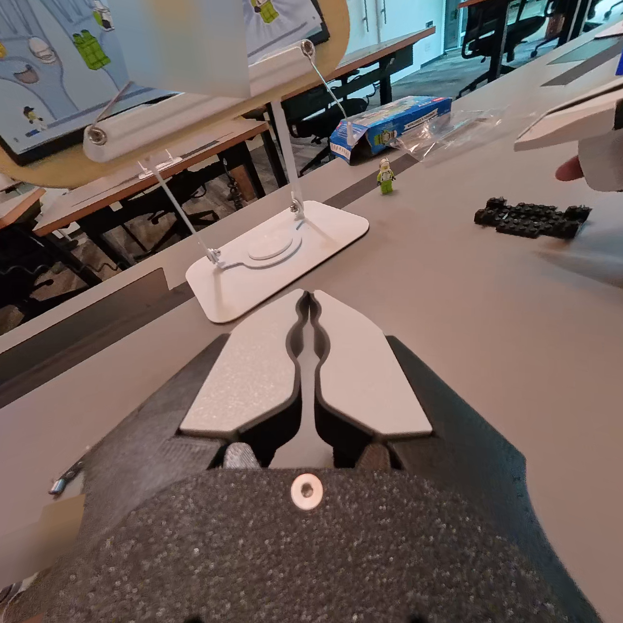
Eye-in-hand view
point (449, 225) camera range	11.1 in
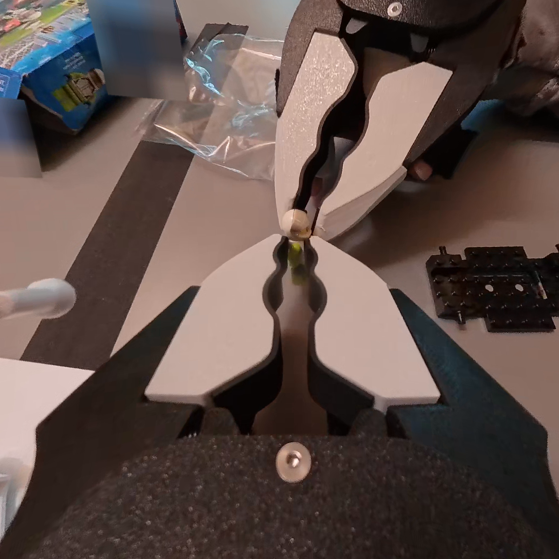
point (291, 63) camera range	5.2 in
